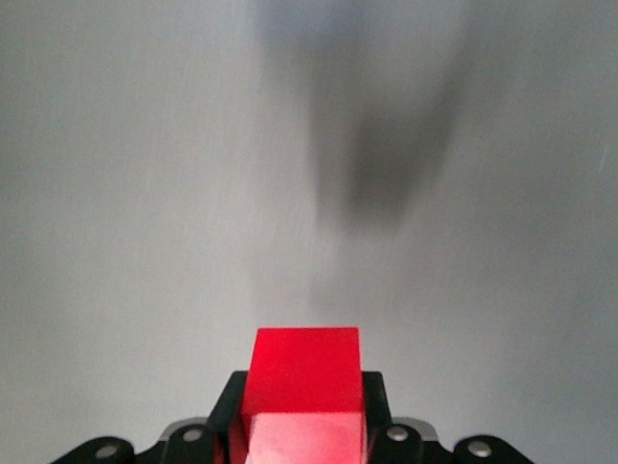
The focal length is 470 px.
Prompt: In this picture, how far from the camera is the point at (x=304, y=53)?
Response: 16.8 cm

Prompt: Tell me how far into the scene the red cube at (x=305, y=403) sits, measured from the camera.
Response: 12.7 cm

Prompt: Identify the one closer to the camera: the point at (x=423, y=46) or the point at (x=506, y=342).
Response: The point at (x=423, y=46)

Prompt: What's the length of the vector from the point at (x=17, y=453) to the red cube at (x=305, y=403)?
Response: 29.6 cm

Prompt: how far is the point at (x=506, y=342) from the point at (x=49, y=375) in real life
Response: 25.6 cm

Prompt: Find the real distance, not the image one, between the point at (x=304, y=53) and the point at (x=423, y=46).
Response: 4.2 cm

